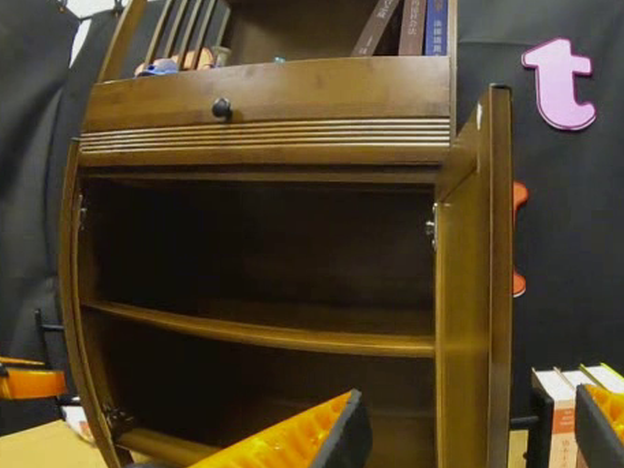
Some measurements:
(1) Is the camera more than 30 centimetres away from pixel column 402, row 311?
Solution: Yes.
(2) Is the camera more than 28 centimetres away from pixel column 370, row 152?
Solution: Yes.
(3) Is the camera more than 200 centimetres away from the shoe cabinet at column 269, row 232?
Solution: No.
(4) Is the camera more than 42 centimetres away from pixel column 321, row 36?
Solution: Yes.
(5) Is the camera more than 200 centimetres away from pixel column 544, row 186?
Solution: No.
(6) Is the camera more than 200 centimetres away from the book spines at column 413, row 21?
Solution: No.
(7) The shoe cabinet at column 269, row 232 is how far from the book spines at column 413, row 21?
Solution: Approx. 57.5 centimetres.
